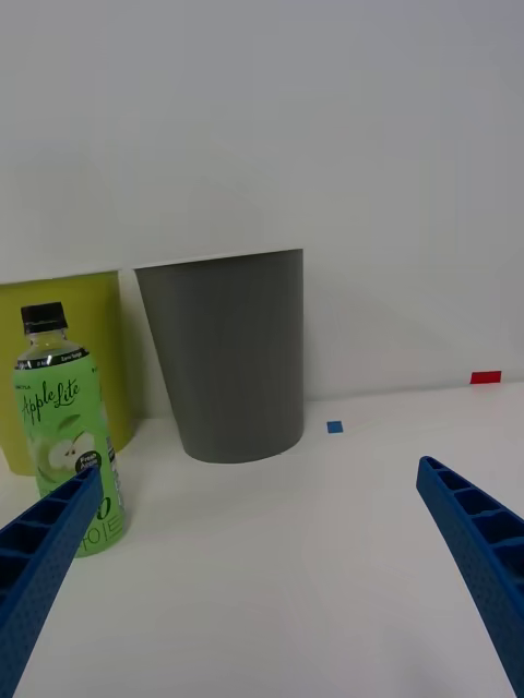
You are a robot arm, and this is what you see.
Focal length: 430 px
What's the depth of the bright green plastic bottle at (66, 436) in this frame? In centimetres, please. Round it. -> Close to 33 cm.
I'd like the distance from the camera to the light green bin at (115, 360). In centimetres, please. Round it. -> 54 cm, roughly.
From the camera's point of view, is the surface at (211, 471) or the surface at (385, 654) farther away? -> The surface at (211, 471), it's more distant.
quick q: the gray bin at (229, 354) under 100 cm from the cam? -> yep
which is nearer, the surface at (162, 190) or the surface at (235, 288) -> The surface at (235, 288) sits closer.
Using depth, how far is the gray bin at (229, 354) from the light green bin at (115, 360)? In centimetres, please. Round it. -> ~18 cm
